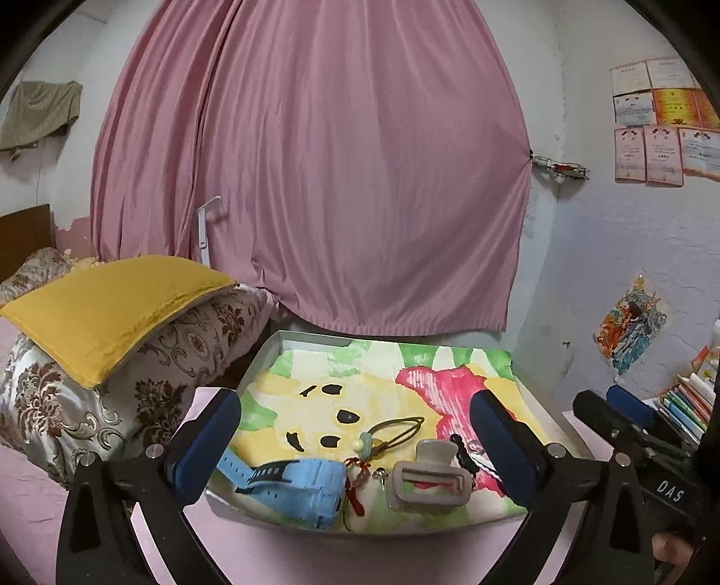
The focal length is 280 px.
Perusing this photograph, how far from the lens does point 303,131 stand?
120.5cm

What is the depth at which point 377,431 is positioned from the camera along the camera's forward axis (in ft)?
0.90

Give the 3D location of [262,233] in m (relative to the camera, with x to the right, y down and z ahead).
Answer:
(-0.485, -0.413, 1.340)

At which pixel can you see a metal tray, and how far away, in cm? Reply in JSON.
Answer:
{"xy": [266, 356], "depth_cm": 34.9}

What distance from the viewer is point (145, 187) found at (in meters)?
1.21

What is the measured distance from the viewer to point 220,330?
730 millimetres

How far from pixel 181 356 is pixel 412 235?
1.18m

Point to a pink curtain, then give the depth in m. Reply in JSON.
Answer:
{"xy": [315, 180], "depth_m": 1.290}

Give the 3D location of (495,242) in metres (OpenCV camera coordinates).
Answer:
(0.766, -0.385, 1.349)

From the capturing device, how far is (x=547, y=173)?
3.908ft

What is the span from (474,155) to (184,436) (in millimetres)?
1568

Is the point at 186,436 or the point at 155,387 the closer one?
the point at 186,436

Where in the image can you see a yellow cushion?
(108, 311)

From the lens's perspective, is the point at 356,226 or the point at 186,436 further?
the point at 356,226

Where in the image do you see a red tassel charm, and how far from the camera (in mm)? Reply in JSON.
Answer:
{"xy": [356, 505], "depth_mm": 182}

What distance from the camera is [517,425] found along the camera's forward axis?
3.00 inches

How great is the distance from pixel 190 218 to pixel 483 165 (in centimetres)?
157.7

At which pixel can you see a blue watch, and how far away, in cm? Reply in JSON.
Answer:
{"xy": [297, 486], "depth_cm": 15.1}

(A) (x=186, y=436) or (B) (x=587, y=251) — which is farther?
(B) (x=587, y=251)

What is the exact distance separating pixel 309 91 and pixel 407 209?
85.5 cm

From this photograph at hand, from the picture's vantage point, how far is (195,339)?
24.06 inches

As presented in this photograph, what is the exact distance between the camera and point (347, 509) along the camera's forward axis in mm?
178
